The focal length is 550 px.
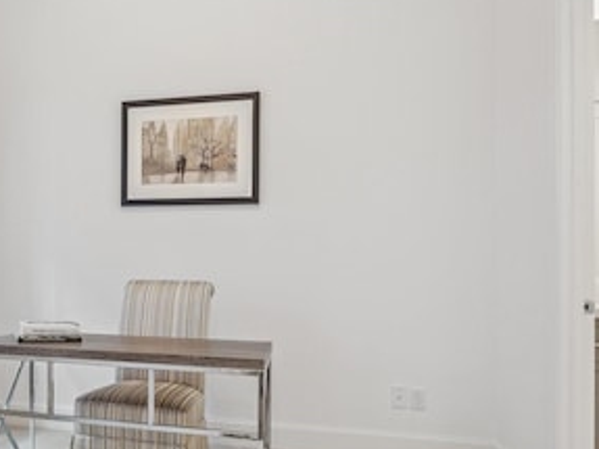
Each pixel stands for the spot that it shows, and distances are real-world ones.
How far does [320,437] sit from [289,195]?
135 cm

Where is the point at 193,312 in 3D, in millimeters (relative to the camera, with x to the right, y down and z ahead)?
(-486, 397, 2442)

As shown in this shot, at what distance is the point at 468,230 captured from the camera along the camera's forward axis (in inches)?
126

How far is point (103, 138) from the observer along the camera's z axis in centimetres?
328

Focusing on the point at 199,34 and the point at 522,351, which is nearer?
the point at 522,351

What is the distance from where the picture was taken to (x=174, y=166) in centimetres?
323

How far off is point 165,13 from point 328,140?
4.09ft

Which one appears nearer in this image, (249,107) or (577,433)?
(577,433)

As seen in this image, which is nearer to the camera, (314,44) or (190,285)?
(190,285)

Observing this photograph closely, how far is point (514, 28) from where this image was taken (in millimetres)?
3077

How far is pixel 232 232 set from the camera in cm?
321

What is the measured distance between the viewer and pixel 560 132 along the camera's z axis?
2612 mm

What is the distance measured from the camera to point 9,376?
3211 mm

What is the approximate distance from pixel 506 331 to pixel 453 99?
1216mm

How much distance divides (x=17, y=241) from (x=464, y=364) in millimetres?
2678

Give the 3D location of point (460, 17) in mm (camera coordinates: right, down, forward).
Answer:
(765, -1051, 3319)

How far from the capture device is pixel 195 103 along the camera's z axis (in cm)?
327

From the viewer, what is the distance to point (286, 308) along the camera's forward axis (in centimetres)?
316

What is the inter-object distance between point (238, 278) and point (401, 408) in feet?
3.63

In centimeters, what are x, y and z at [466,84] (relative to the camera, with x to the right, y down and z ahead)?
(80, -70, 328)

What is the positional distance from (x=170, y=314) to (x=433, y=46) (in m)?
2.00
